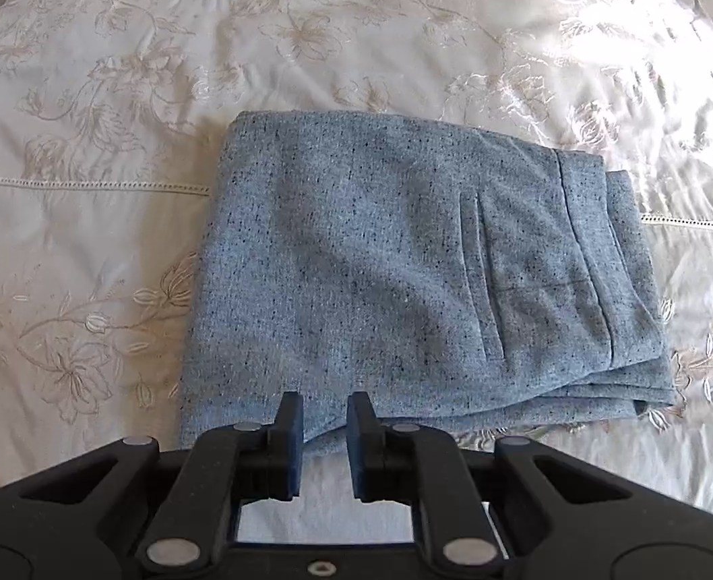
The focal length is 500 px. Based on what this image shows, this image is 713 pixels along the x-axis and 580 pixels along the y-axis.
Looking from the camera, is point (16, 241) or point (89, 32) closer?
point (16, 241)

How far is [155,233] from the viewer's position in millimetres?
328

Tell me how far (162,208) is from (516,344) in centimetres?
25.4

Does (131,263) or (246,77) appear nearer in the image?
(131,263)

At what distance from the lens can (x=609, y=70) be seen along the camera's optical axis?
415 millimetres

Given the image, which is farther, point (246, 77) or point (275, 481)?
point (246, 77)

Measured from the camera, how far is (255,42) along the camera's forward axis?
0.385 m

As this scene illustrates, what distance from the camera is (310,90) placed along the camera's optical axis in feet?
1.206

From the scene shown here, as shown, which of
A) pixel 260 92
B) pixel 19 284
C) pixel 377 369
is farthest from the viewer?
pixel 260 92

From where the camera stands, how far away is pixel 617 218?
337mm

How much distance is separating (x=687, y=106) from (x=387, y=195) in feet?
1.212

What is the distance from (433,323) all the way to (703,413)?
22.4cm

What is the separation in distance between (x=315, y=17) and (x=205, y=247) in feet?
0.861

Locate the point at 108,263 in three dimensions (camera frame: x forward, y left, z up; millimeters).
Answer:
(321, 175, 19)

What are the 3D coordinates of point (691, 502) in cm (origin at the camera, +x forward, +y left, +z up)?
(27.0, -23.9, -14.8)

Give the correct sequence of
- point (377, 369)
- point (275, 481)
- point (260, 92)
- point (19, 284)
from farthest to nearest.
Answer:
point (260, 92)
point (19, 284)
point (377, 369)
point (275, 481)

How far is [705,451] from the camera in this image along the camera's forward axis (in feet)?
0.922

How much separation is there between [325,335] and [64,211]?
23.6 cm

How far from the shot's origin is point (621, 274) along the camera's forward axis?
0.307 m

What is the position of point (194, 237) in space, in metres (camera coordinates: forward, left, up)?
(0.325, 0.110, 0.036)

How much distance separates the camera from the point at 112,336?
0.968ft

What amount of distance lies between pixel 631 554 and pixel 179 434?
0.896 feet

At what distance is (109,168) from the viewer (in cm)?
35.3
